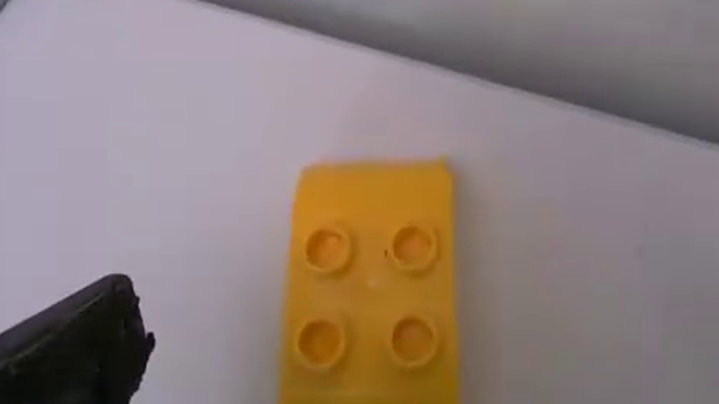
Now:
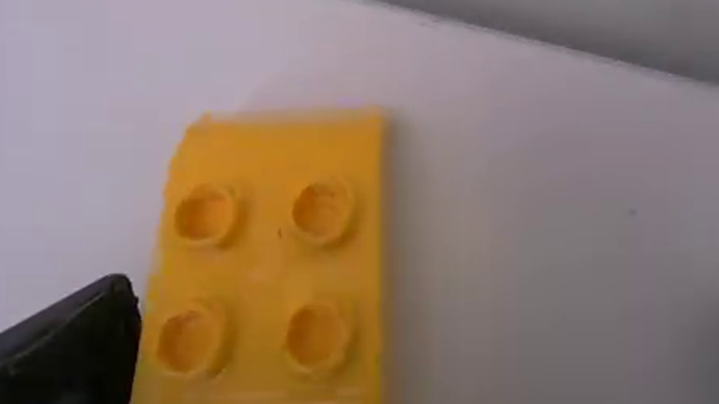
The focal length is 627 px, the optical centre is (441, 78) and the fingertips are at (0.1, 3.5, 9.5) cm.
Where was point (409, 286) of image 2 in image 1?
[469, 302]
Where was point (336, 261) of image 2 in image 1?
[424, 284]
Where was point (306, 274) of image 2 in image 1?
[403, 293]
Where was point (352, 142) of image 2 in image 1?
[433, 191]
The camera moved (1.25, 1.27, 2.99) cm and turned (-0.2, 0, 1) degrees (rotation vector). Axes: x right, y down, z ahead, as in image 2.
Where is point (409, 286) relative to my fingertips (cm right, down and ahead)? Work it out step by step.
In image 1: (469, 302)
Lens distortion: small
With the camera's turn undone = (469, 302) rotated by (0.2, 0, -1) degrees = (473, 299)
Parallax in x = 473 − 409 = 64 px
Pixels from centre = 473 − 441 = 32 px
Depth = (focal length × move right − pixels from centre × move ahead) ÷ parallax = (627 × 1.25 − 32 × 2.99) ÷ 64 = (783.75 − 95.68) ÷ 64 = 688.07 ÷ 64 = 10.8 cm
Right of the camera = (x − centre x) × depth ÷ focal length = (409 − 441) × 10.8 ÷ 627 = -0.6 cm
Down from the camera = (y − centre y) × depth ÷ focal length = (286 − 78) × 10.8 ÷ 627 = 3.6 cm
Offset = (right, down, depth) − fingertips = (-0.6, 3.6, 10.8) − (0.1, 3.5, 9.5) = (-0.7, 0.1, 1.3) cm
Between the fingers? maybe
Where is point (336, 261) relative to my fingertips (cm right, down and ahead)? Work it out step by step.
In image 1: (424, 284)
Lens distortion: small
With the camera's turn undone = (424, 284) rotated by (0.2, 0, -1) degrees = (428, 282)
Parallax in x = 428 − 336 = 92 px
Pixels from centre = 428 − 441 = -13 px
Depth = (focal length × move right − pixels from centre × move ahead) ÷ parallax = (627 × 1.25 − (-13) × 2.99) ÷ 92 = (783.75 − (-38.87)) ÷ 92 = 822.62 ÷ 92 = 8.9 cm
Right of the camera = (x − centre x) × depth ÷ focal length = (336 − 441) × 8.9 ÷ 627 = -1.5 cm
Down from the camera = (y − centre y) × depth ÷ focal length = (261 − 78) × 8.9 ÷ 627 = 2.6 cm
Offset = (right, down, depth) − fingertips = (-1.5, 2.6, 8.9) − (0.1, 3.5, 9.5) = (-1.6, -0.9, -0.6) cm
Between the fingers? maybe
